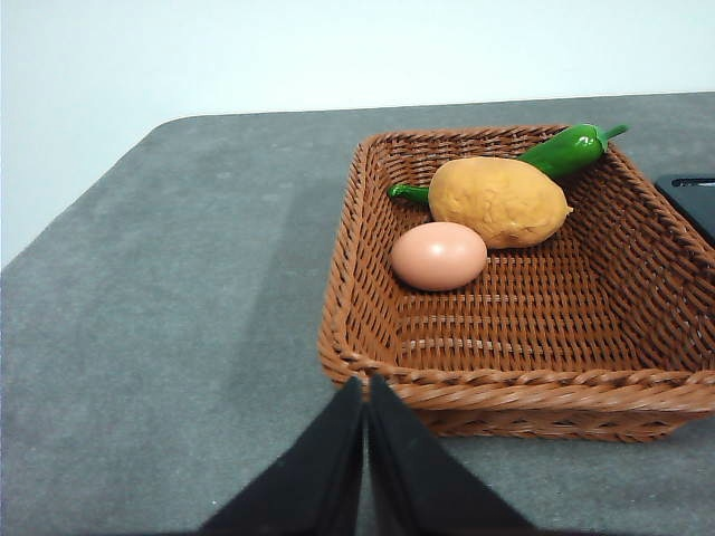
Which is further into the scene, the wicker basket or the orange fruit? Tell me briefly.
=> The orange fruit is further.
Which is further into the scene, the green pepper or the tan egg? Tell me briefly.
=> The green pepper is further.
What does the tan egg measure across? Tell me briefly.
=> roughly 4.2 cm
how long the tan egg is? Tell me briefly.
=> Approximately 6.0 cm.
